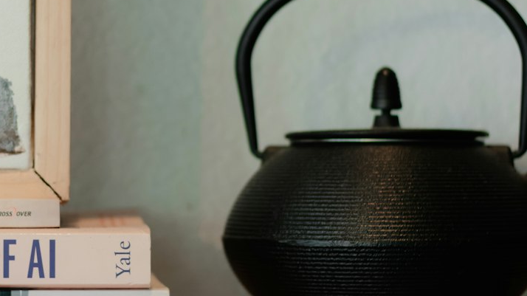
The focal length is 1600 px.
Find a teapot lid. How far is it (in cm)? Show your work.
Position in the image: (389, 122)
Opposite edges: (287, 133), (486, 133)
Span in the image = 486 − 287 = 199 px
Real span ≈ 9.3 cm
Depth = focal length × real span ÷ span in the image = 1600 × 9.3 ÷ 199 = 74.8 cm
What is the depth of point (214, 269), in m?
0.855
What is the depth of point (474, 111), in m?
0.872
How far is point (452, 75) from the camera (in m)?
0.873
